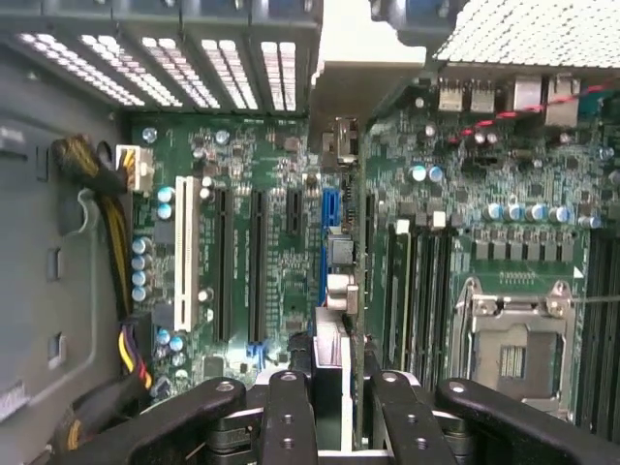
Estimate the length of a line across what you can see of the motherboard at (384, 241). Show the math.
Real span ≈ 27.2 cm
Edge pixels: (134, 231), (588, 250)
Span in pixels = √((588 - 134)² + (250 - 231)²) = 454 px
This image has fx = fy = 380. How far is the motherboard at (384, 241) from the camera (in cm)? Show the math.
Distance = focal length · real span / span in pixels = 380 · 27.2 / 454 = 22.8 cm
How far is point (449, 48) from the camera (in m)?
0.172
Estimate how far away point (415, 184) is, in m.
0.225
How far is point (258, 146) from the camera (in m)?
0.221
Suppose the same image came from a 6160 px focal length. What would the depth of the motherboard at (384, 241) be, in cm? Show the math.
Distance = focal length · real span / span in pixels = 6160 · 27.2 / 454 = 369.1 cm
